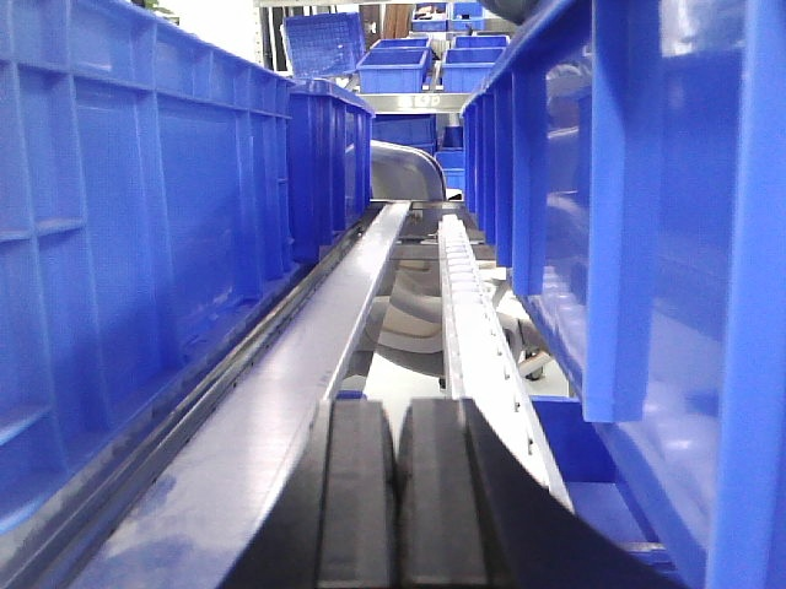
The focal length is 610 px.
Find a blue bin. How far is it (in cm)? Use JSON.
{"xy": [332, 119], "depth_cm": 62.4}
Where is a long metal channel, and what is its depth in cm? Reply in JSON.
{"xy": [482, 371], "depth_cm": 37.9}
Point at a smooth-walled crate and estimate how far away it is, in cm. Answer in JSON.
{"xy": [626, 122], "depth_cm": 19.1}
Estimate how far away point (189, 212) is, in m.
0.299
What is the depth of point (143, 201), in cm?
24.7
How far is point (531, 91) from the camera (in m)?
0.351
